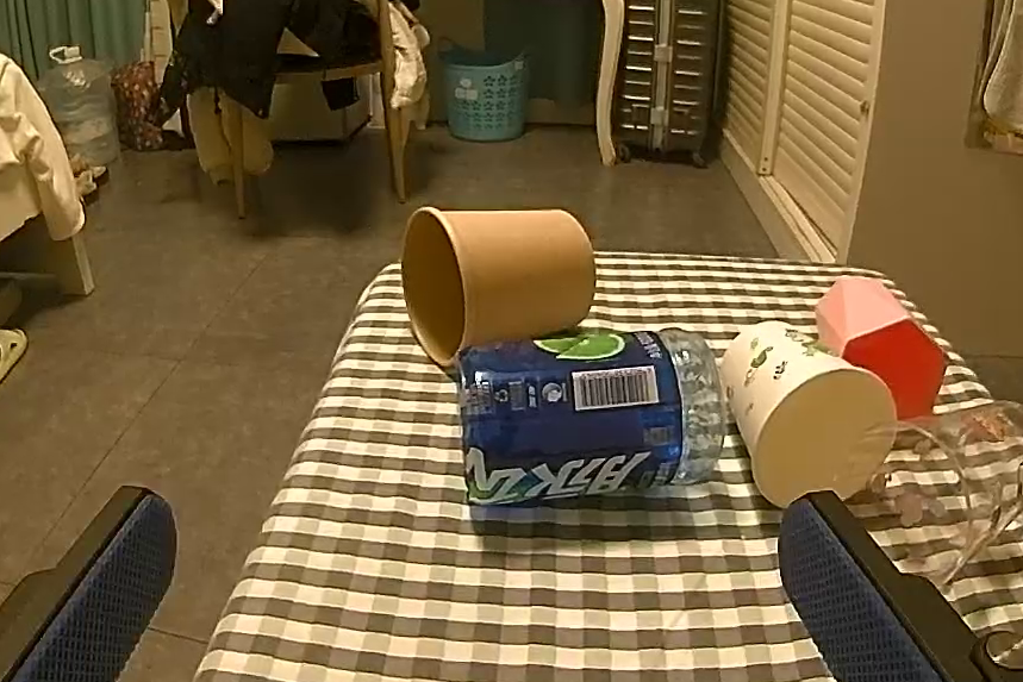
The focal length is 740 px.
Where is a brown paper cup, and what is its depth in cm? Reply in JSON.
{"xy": [480, 274], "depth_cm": 38.1}
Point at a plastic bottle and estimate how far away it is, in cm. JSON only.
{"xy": [579, 414], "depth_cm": 28.8}
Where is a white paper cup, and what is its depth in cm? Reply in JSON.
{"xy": [811, 414], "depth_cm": 28.4}
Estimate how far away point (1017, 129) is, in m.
1.06
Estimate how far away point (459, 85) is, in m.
2.55
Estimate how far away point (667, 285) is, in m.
0.50
